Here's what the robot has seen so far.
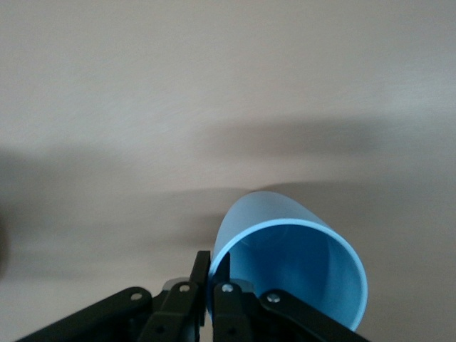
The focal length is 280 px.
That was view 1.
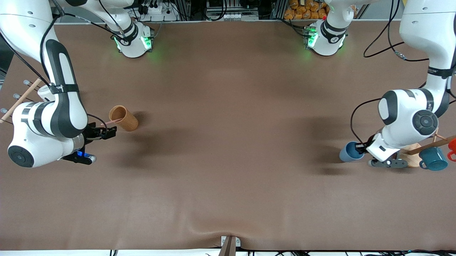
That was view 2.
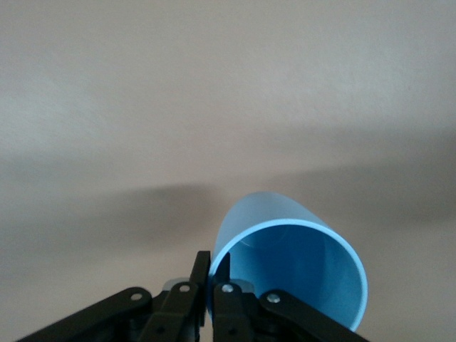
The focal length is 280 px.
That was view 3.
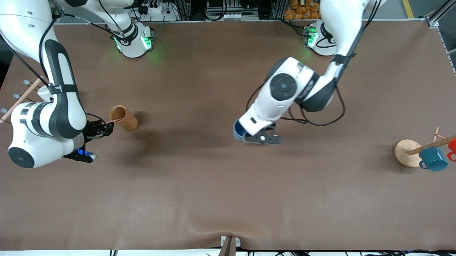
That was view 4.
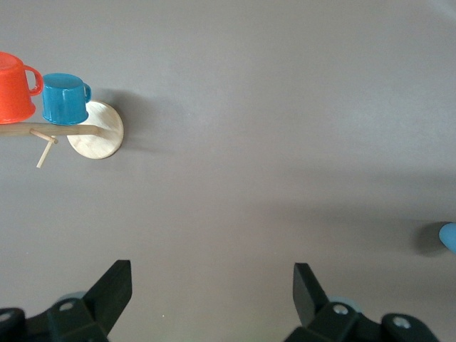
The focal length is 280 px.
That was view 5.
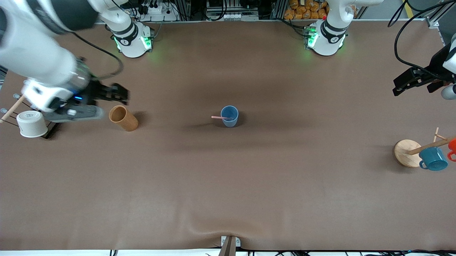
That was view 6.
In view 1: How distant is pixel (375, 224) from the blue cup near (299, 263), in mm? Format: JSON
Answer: {"value_mm": 91}
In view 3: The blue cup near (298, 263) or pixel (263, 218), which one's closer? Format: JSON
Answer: {"value": "pixel (263, 218)"}
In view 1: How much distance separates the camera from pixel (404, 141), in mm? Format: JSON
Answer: {"value_mm": 230}
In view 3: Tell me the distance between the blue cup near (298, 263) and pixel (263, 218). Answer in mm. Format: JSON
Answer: {"value_mm": 91}
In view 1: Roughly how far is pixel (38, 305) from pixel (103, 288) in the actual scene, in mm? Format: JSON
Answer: {"value_mm": 69}
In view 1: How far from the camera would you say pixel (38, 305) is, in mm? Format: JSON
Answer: {"value_mm": 267}
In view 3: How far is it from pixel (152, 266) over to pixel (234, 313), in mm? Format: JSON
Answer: {"value_mm": 283}
